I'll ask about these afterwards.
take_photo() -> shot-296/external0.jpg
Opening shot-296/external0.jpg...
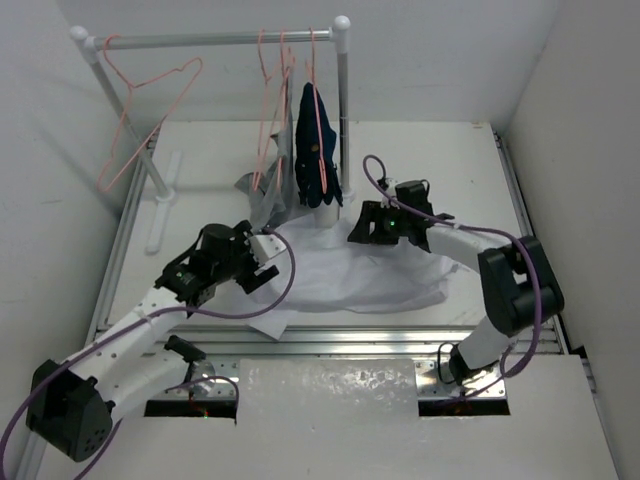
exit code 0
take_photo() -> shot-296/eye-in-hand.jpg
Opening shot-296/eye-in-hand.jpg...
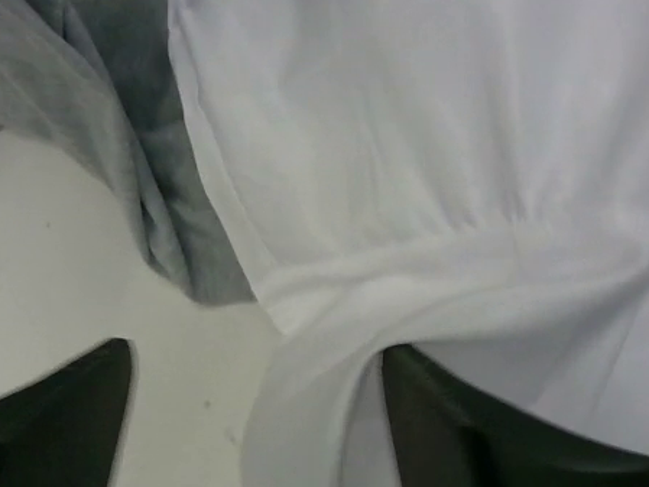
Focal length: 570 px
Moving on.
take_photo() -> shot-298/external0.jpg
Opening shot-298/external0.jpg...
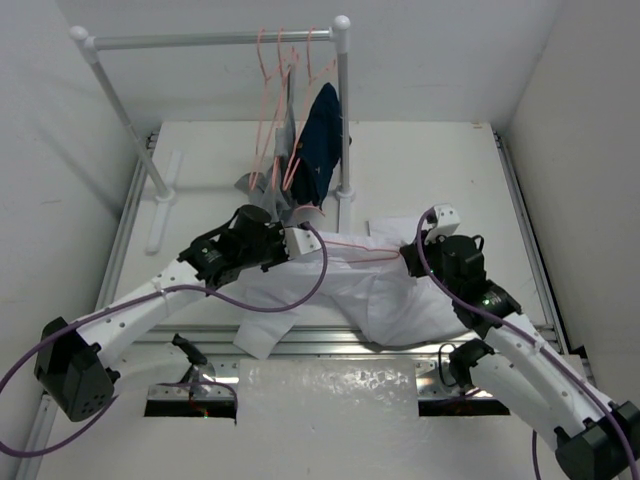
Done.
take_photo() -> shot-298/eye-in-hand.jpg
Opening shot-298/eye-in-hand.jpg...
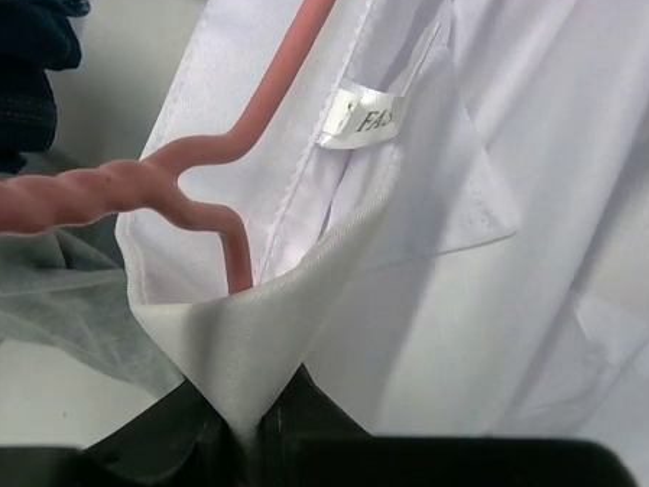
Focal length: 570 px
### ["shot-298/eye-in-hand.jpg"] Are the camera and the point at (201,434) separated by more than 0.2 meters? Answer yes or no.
no

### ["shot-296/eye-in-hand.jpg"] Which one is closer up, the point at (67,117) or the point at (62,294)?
Of the point at (62,294) and the point at (67,117), the one nearer the lens is the point at (67,117).

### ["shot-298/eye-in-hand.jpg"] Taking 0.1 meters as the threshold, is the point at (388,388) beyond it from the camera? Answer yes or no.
yes

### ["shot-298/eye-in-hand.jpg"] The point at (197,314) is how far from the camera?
From where the picture was taken, the point at (197,314) is about 0.087 meters away.

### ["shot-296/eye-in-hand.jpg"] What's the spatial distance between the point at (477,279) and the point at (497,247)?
The vector from the point at (477,279) to the point at (497,247) has a length of 0.012 meters.

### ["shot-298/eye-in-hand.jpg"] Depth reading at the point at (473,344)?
From where the picture was taken, the point at (473,344) is about 0.292 meters away.

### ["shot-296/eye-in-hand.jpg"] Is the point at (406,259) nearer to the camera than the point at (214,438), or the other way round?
Looking at the point at (214,438) and the point at (406,259), the camera sits closer to the point at (406,259).

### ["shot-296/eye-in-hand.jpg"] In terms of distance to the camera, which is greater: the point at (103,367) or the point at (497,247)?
Of the point at (103,367) and the point at (497,247), the one sitting further away is the point at (497,247).

